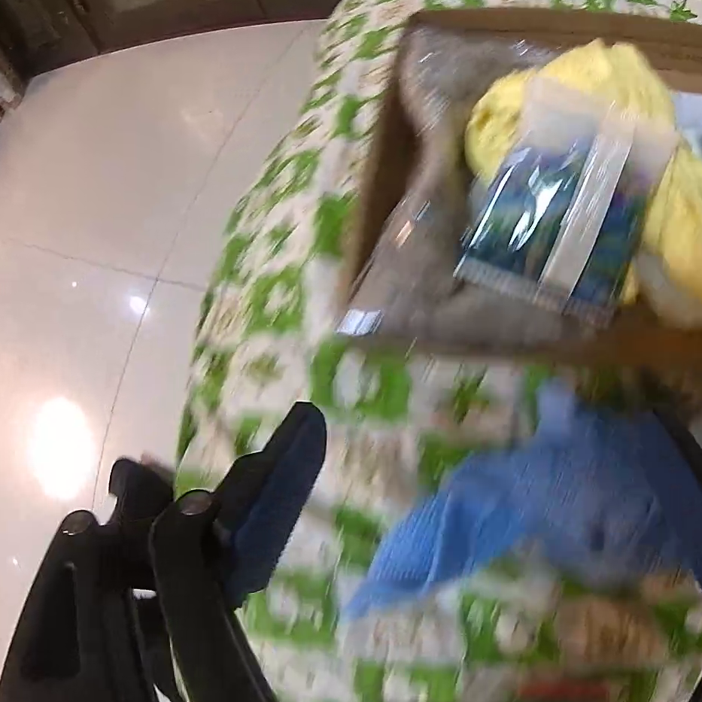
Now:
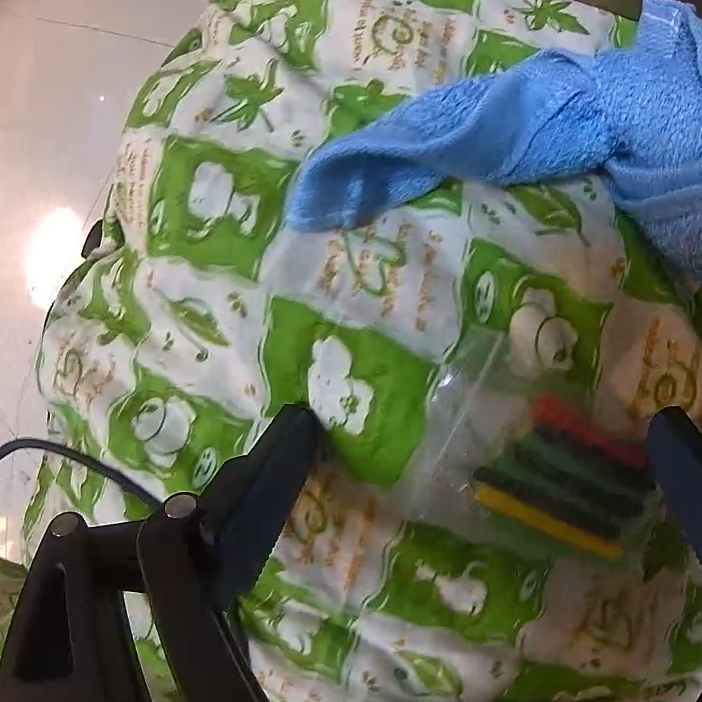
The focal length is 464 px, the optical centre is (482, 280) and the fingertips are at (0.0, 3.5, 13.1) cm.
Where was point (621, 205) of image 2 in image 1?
[550, 551]
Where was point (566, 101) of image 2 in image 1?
[495, 505]
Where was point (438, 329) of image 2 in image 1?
[452, 650]
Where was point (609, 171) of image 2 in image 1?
[537, 532]
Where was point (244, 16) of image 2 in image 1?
[232, 427]
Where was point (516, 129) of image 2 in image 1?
[468, 540]
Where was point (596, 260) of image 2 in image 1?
[541, 589]
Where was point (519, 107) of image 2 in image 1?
[466, 524]
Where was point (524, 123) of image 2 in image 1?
[472, 533]
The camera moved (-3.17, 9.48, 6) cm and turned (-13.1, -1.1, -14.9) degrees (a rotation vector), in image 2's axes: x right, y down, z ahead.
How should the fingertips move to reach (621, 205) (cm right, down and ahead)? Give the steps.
Same point in image 1: (550, 551)
Lens distortion: too large to triangulate
Depth ≈ 12.2 cm
Right of the camera ≈ 3.8 cm
Down from the camera ≈ -2.1 cm
From the fingertips = (right, down, depth) - fingertips = (3.8, -2.1, 12.2) - (0.0, 3.5, 13.1) = (3.8, -5.6, -0.9) cm
Between the fingers? no
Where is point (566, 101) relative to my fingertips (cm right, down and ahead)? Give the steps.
Same point in image 1: (495, 505)
Lens distortion: too large to triangulate
Depth ≈ 11.7 cm
Right of the camera ≈ 2.3 cm
Down from the camera ≈ -4.8 cm
From the fingertips = (right, down, depth) - fingertips = (2.3, -4.8, 11.7) - (0.0, 3.5, 13.1) = (2.3, -8.3, -1.4) cm
Between the fingers? no
